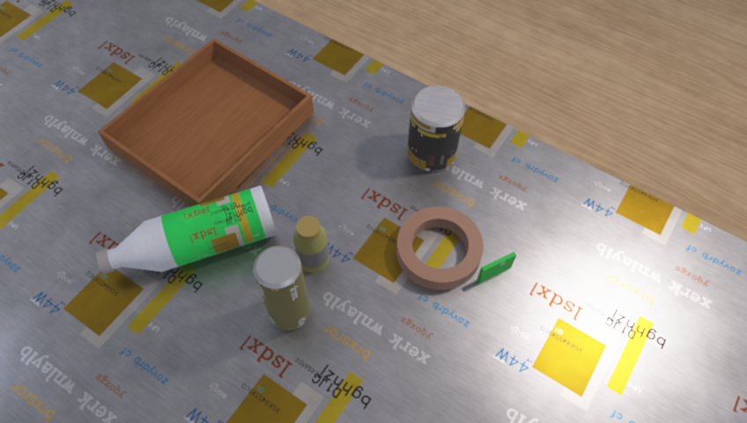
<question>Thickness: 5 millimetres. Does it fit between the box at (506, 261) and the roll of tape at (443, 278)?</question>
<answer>yep</answer>
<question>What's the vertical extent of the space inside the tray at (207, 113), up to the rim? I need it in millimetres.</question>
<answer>33 millimetres</answer>
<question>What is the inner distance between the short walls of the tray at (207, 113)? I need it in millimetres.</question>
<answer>230 millimetres</answer>
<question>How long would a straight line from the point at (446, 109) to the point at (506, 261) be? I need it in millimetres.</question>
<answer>218 millimetres</answer>
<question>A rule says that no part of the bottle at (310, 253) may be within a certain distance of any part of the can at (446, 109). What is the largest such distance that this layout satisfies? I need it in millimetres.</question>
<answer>188 millimetres</answer>
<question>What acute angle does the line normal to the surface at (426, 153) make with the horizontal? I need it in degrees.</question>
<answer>0°</answer>
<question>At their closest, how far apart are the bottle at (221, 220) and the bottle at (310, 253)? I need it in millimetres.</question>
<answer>32 millimetres</answer>
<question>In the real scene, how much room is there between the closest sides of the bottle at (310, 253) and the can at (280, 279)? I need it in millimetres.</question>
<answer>33 millimetres</answer>
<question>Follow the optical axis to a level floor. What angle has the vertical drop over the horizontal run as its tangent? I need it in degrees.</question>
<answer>59°</answer>
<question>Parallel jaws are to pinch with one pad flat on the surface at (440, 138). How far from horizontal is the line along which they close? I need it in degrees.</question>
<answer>0°</answer>
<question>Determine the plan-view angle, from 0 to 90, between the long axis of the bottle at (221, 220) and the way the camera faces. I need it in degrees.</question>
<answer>68°</answer>
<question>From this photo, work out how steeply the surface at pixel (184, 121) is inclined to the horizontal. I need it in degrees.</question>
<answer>0°</answer>
